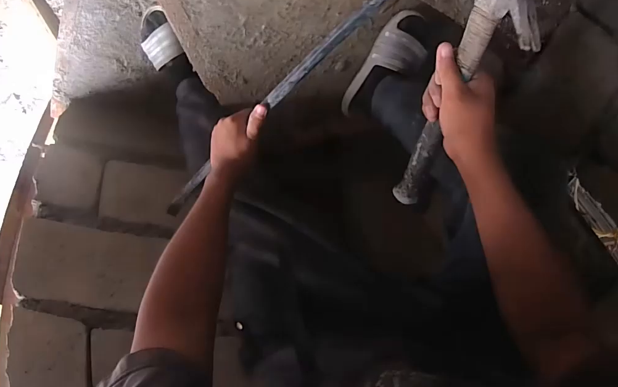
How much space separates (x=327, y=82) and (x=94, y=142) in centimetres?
61.0

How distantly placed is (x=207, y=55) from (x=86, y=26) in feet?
1.300

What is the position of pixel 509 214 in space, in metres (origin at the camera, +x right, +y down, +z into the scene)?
(0.198, 0.027, 0.343)

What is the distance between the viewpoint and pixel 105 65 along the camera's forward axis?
860mm

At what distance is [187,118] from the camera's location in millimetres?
786

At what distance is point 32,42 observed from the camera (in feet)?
4.970

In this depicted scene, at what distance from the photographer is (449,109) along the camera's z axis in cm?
35.6

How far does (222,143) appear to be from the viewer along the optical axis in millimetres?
561

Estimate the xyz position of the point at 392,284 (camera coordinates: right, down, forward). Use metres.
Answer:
(0.117, 0.136, 0.535)

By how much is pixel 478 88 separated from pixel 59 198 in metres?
0.834

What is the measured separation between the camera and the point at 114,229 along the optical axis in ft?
2.535

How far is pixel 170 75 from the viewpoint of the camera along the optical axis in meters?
1.002

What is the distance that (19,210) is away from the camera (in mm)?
674

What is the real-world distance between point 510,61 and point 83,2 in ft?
3.318

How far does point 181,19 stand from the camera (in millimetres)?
633

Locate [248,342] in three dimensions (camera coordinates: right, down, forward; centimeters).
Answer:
(-9.1, 21.7, 51.6)
